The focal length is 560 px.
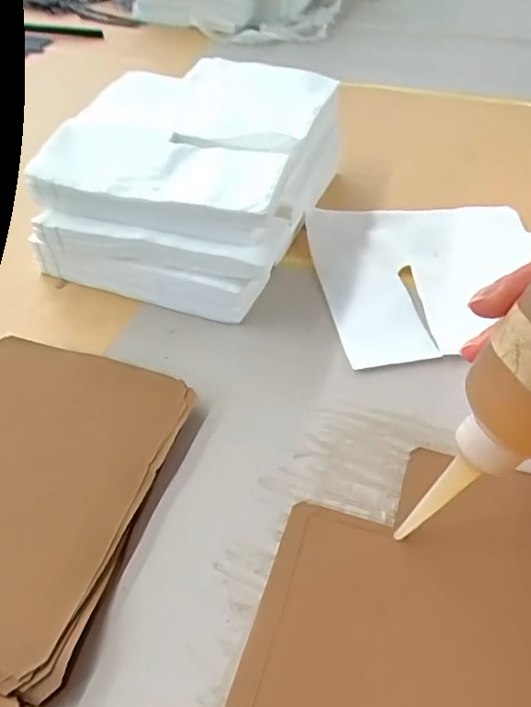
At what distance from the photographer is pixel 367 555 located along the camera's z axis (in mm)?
283

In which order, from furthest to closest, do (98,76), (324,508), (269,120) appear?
(98,76) → (269,120) → (324,508)

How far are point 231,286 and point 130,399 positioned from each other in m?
0.10

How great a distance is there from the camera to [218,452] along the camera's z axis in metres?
0.32

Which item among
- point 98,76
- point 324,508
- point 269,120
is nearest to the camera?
point 324,508

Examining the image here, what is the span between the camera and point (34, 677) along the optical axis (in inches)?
9.26

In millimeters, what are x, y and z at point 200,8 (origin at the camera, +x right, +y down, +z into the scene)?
(-91, -487, 790)

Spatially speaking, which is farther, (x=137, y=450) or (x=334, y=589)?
(x=137, y=450)

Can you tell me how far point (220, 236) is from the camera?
1.222 ft

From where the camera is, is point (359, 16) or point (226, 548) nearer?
point (226, 548)

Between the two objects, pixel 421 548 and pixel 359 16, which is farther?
pixel 359 16

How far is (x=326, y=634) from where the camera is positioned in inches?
10.17

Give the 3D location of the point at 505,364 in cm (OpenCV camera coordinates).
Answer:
(9.3, 0.4, 21.6)

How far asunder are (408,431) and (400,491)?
0.04 meters

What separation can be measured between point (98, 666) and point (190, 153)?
0.31m

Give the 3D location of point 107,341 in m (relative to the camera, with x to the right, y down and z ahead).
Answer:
(-0.111, -0.009, 0.395)

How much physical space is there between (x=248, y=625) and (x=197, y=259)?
22.4 cm

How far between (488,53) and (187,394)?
2.285ft

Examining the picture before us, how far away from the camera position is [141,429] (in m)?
0.32

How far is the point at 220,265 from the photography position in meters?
0.37

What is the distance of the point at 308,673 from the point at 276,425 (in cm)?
13.6

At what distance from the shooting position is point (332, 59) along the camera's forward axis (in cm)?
80.0

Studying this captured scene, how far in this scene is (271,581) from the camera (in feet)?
0.90
